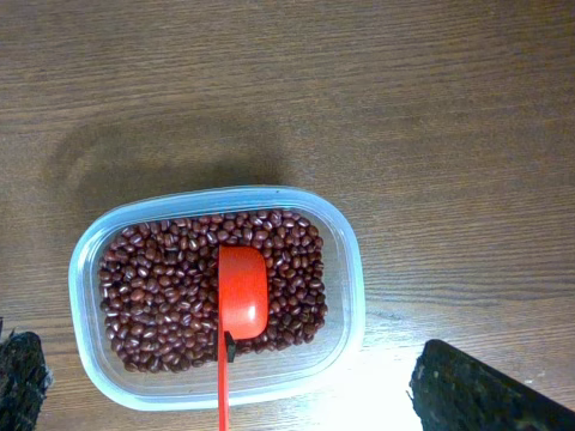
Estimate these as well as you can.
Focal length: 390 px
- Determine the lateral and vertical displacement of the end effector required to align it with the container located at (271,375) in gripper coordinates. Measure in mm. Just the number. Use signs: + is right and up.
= (21, -108)
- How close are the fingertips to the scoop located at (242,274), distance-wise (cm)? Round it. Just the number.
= 13
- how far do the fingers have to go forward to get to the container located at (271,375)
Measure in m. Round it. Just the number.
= 0.10
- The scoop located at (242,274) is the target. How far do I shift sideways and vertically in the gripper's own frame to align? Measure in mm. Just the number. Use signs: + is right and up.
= (4, -52)
